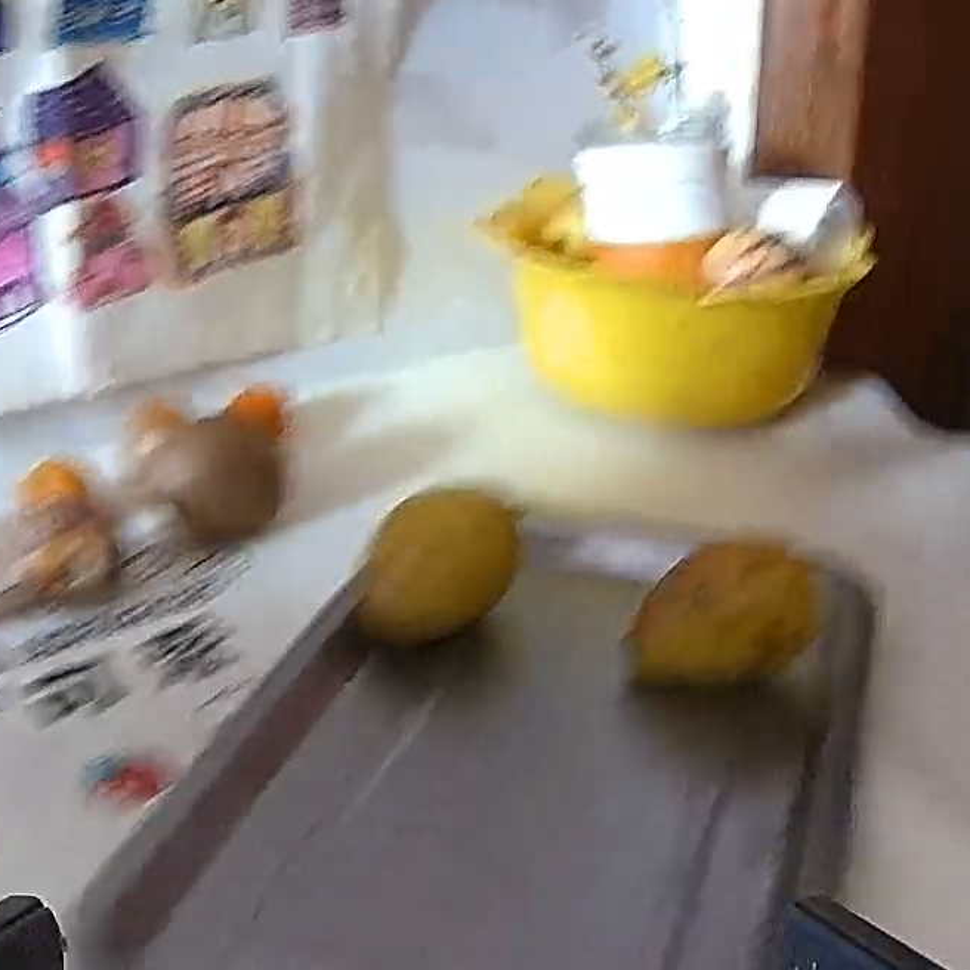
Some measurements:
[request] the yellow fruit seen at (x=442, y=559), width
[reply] I'd estimate 58 mm.
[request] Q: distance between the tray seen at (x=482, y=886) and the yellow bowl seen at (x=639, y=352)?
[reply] Approximately 317 mm.
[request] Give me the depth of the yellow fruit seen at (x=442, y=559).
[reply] 411 mm from the camera.
